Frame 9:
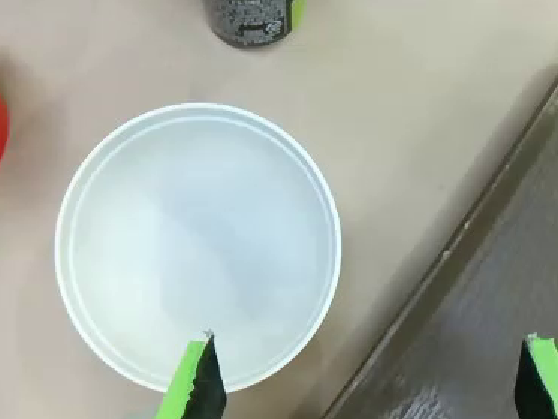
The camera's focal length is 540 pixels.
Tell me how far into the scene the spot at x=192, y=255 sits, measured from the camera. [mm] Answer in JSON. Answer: {"answer_mm": 252}
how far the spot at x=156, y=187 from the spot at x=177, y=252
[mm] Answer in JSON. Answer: {"answer_mm": 32}
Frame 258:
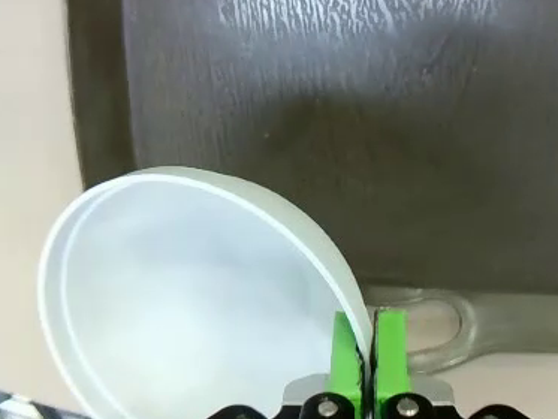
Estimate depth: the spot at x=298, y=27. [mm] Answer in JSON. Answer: {"answer_mm": 224}
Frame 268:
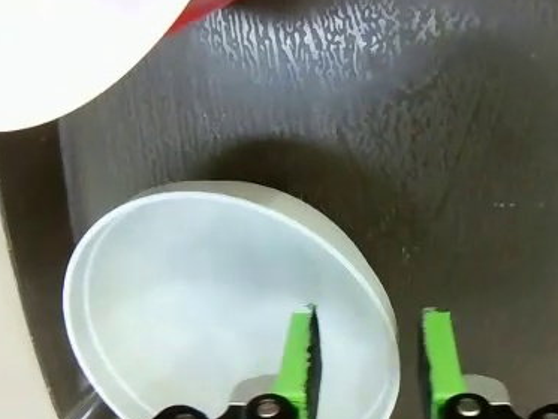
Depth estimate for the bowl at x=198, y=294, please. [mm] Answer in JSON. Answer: {"answer_mm": 183}
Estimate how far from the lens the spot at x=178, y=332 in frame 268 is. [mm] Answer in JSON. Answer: {"answer_mm": 188}
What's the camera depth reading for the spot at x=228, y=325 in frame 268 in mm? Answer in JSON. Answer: {"answer_mm": 186}
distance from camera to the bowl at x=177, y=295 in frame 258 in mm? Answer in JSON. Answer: {"answer_mm": 179}
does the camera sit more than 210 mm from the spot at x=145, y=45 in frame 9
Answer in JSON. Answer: {"answer": true}
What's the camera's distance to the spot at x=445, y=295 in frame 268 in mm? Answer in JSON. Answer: {"answer_mm": 196}
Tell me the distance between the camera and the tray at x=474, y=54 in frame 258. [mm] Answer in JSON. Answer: {"answer_mm": 209}
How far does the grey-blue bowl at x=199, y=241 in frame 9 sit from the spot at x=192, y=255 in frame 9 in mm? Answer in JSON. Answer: {"answer_mm": 7}
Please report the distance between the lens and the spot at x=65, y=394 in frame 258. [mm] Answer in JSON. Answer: {"answer_mm": 372}
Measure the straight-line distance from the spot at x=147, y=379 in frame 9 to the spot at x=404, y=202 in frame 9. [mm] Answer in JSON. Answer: {"answer_mm": 141}
